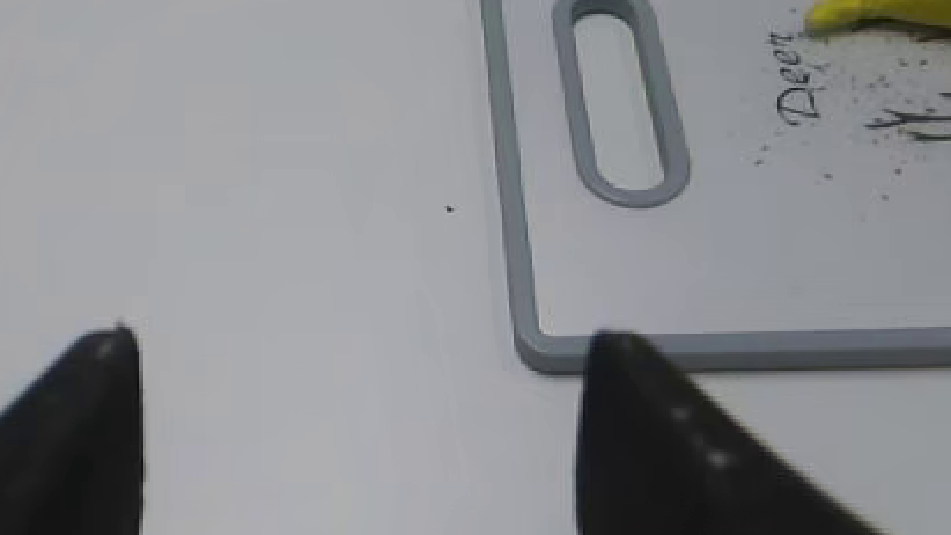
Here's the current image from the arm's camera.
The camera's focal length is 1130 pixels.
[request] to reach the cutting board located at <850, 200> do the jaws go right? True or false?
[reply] true
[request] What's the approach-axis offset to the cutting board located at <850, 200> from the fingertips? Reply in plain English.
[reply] Close to 25.5 cm.
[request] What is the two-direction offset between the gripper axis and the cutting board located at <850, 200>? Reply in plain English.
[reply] Move the gripper 17.1 cm to the right and 9.1 cm down.
